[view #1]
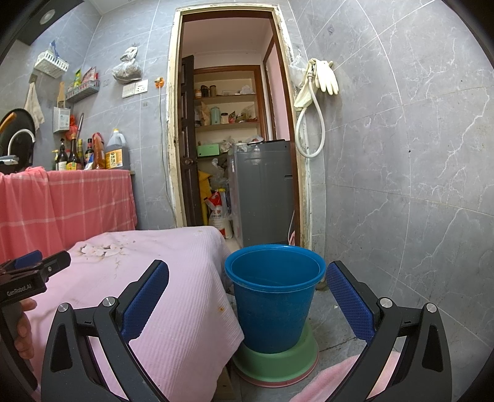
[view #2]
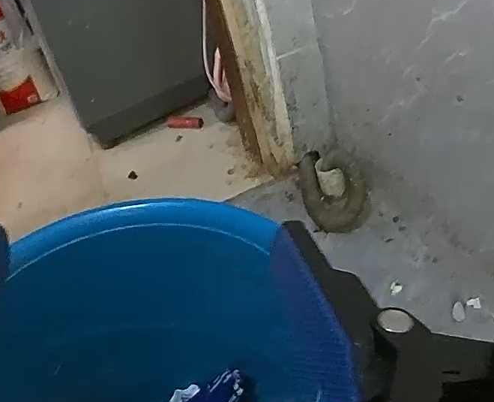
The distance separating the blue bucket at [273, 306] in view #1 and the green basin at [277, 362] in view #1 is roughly twenty-five centimetres.
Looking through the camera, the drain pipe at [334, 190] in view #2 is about eighty-seven centimetres away.
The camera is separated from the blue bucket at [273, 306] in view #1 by thirty-eight centimetres.
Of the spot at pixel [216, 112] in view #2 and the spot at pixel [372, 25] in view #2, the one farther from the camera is the spot at pixel [216, 112] in view #2.
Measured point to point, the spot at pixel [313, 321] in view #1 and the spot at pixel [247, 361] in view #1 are thirty-nine centimetres apart.
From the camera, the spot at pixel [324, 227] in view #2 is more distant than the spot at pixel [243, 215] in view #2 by fifty-three centimetres.
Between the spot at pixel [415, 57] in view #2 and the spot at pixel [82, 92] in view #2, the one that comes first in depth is the spot at pixel [415, 57] in view #2.
